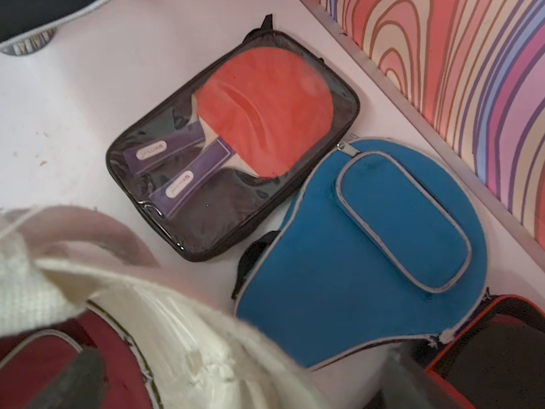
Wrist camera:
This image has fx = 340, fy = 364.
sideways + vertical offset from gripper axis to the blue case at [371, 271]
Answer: Shift 13.2 cm right and 14.7 cm down.
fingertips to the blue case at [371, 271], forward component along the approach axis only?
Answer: Something like 20.6 cm.
